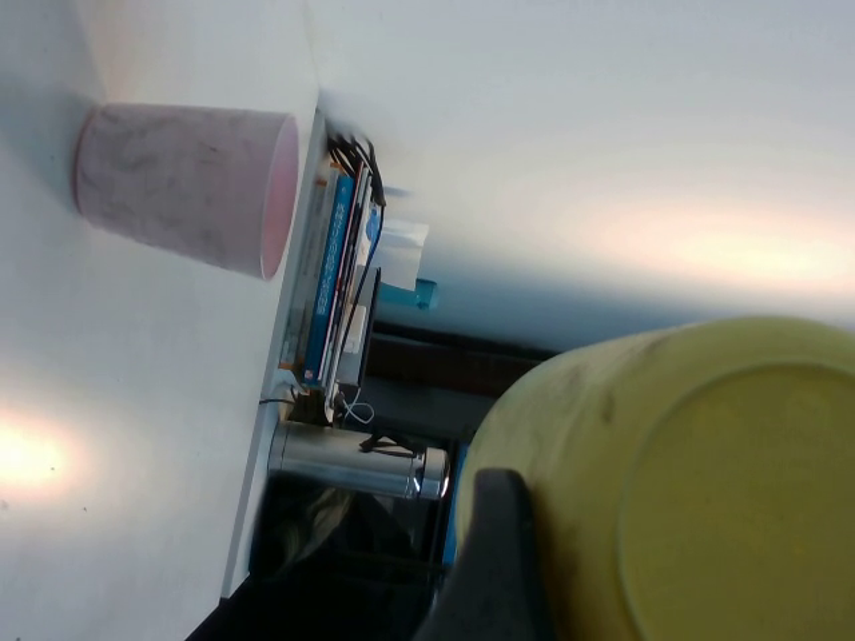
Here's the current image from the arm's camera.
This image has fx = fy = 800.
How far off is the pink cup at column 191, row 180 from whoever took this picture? About 34.4 cm
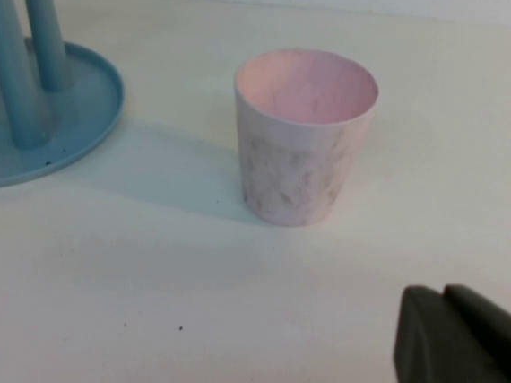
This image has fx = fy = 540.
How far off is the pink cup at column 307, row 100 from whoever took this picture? About 33.7 cm
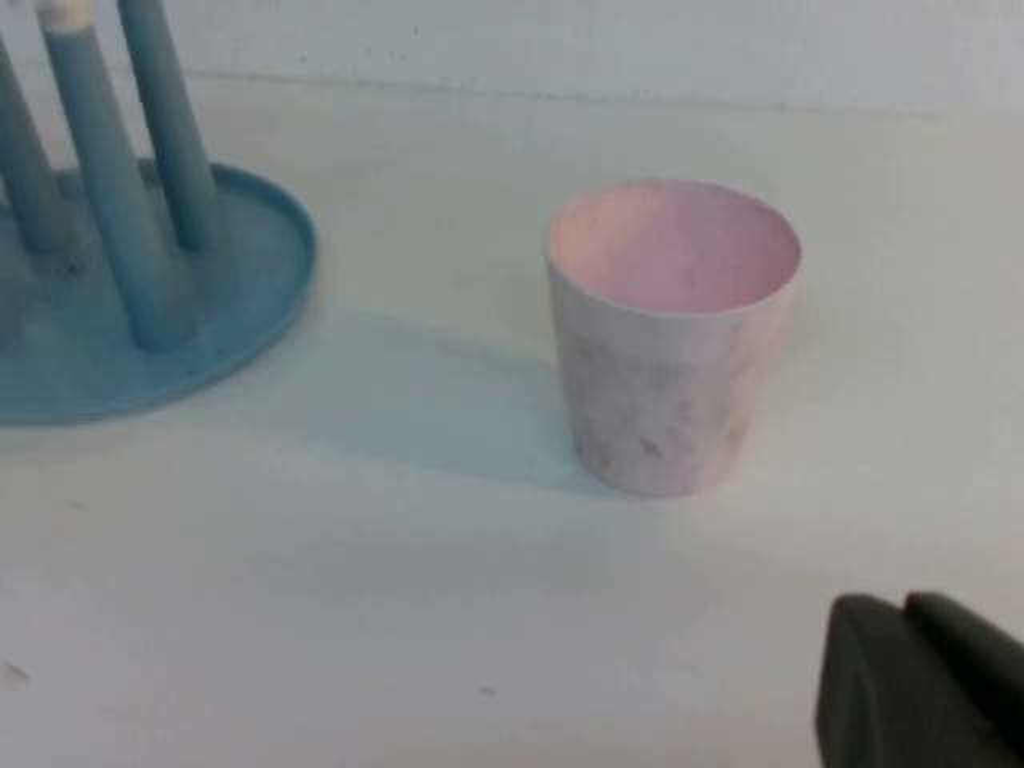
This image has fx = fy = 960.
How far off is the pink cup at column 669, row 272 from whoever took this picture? About 33.9 cm
